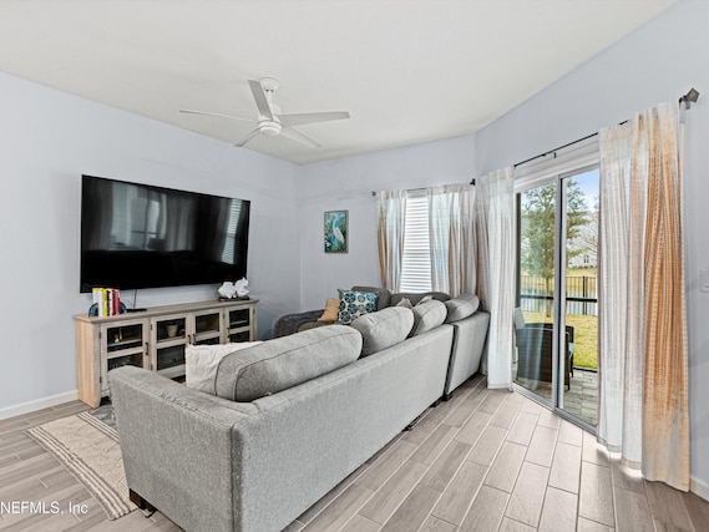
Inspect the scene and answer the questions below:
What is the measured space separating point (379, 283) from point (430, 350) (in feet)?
7.43

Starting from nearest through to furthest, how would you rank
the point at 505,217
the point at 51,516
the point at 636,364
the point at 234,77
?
1. the point at 51,516
2. the point at 636,364
3. the point at 234,77
4. the point at 505,217

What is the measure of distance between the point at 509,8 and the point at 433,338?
2173 mm

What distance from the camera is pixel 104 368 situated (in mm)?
3139

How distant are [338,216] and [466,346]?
2761mm

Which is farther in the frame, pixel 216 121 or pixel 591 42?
pixel 216 121

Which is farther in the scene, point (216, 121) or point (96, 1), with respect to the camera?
point (216, 121)

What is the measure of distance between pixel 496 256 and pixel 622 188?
1.40m

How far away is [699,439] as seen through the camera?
2.01 m

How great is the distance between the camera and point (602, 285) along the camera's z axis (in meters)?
2.46

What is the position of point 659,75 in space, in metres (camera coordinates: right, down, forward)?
(1.84, -1.15, 2.21)

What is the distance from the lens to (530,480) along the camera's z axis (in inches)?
83.8

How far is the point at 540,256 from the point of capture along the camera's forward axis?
335 centimetres

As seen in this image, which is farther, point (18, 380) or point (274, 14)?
point (18, 380)

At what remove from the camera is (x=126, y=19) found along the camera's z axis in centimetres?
219

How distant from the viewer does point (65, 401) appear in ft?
10.6

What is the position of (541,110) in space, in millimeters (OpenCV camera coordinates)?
(1631, -1360, 3179)

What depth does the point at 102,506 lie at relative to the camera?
1.86m

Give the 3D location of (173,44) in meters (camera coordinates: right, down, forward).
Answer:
(-1.23, -1.51, 2.45)

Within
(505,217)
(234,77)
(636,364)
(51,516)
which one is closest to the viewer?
(51,516)

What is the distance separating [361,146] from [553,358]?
3.31 meters

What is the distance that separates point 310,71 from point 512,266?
2.53 m

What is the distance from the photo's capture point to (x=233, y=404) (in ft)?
4.72
